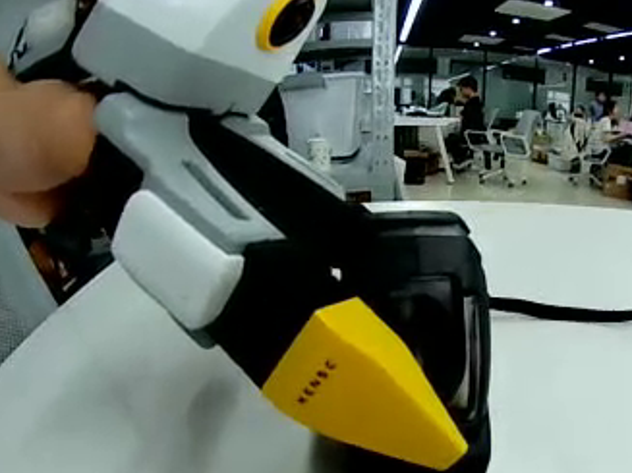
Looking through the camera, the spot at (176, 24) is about 101 millimeters away.
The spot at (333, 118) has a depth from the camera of 1154 millimeters.
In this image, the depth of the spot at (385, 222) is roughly 128 millimeters.
